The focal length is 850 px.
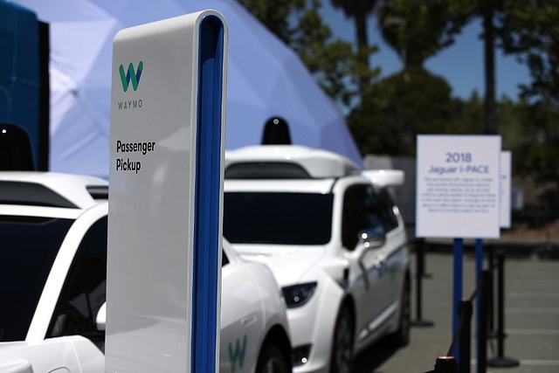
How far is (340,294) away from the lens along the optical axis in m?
6.71

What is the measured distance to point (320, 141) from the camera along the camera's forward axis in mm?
19344

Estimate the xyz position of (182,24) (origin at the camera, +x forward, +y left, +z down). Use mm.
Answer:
(2791, 318, -536)

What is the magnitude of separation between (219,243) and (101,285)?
143cm

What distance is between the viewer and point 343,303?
6.91 meters

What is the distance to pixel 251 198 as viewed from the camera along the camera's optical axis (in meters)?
8.00

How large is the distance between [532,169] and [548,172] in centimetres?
185

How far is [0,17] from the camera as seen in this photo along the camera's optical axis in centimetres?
917

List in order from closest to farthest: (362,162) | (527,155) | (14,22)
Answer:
(14,22), (362,162), (527,155)

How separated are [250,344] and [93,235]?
3.65 feet

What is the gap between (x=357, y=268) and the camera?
7312 mm

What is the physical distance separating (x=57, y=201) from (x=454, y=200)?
4.04 m

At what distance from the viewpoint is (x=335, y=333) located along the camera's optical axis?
6.52 m

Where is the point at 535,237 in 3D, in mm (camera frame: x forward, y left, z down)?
(28594, -8663, 1712)

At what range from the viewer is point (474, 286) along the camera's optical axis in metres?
15.1

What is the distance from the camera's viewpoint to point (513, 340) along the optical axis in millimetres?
9750

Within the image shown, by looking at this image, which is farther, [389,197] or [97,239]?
[389,197]

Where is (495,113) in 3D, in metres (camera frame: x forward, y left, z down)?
(24.16, -6.17, -2.07)

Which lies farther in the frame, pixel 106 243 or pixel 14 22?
pixel 14 22

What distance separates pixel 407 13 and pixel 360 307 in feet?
58.8

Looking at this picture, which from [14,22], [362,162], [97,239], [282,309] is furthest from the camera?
[362,162]

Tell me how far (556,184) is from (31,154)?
26993 mm

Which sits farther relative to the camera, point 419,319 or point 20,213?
point 419,319
